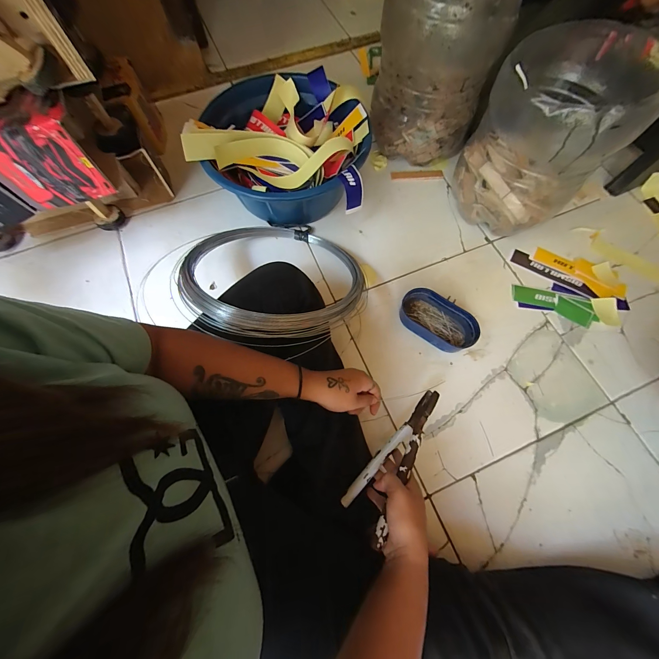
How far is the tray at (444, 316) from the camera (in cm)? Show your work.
Endpoints: (403, 297), (475, 343)
Real size ≈ 17.4 cm
Size in pixels = √((475 - 403)² + (343 - 297)²) = 85 px
Focal length ≈ 280 px
Distance from the camera = focal length × real size / size in pixels = 280 × 17.4 / 85 = 57.3 cm
